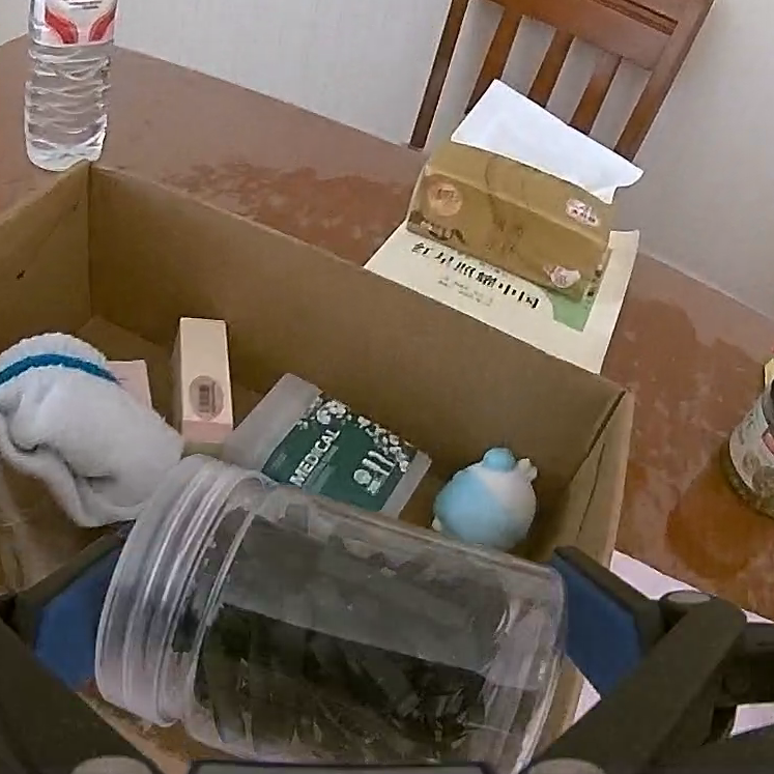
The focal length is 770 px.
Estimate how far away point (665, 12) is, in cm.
99.8
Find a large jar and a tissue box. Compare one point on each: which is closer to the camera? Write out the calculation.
Large jar: at (290, 625), depth ~ 11.0 cm
Tissue box: at (485, 204), depth ~ 49.1 cm
Comparison: 11.0 < 49.1
Closer: large jar
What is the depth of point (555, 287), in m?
0.51
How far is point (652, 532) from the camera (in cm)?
41.5
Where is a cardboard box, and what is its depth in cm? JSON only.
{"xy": [111, 256], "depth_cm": 40.1}
